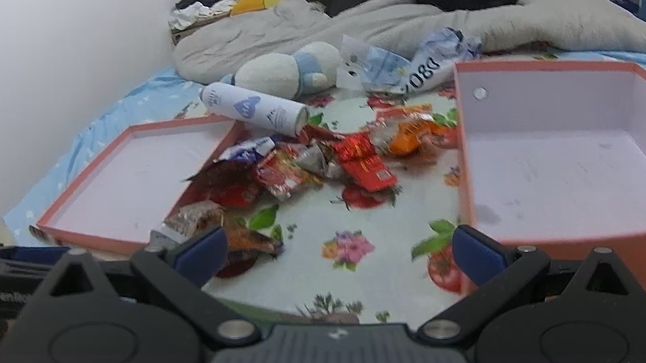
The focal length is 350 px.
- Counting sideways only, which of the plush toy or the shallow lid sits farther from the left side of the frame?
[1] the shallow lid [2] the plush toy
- [2]
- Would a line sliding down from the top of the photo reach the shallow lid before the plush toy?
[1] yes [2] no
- [2]
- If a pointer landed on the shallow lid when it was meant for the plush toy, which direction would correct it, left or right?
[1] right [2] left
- [1]
